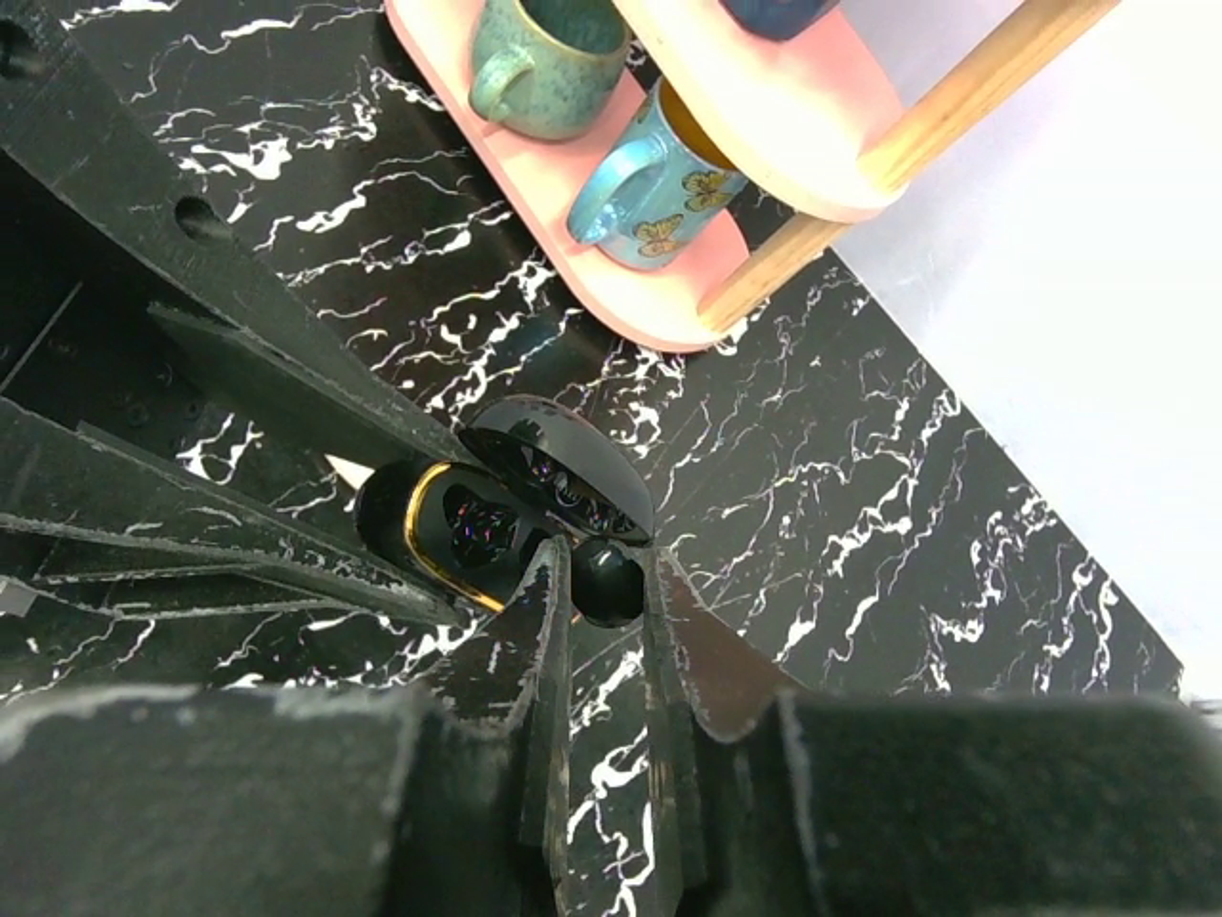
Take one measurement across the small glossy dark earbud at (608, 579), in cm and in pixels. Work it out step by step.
Physical size ≈ 1.6 cm
Edge pixels: (608, 541), (608, 627)
Size in the image = 627 - 541 = 86 px
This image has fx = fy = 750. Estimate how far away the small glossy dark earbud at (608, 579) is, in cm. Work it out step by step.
Distance = focal length × physical size / size in the image = 750 × 1.6 / 86 = 14.0 cm
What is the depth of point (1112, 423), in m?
0.672
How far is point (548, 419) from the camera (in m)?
0.143
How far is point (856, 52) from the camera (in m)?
0.487
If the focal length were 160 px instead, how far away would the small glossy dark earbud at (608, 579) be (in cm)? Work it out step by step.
Distance = focal length × physical size / size in the image = 160 × 1.6 / 86 = 3.0 cm
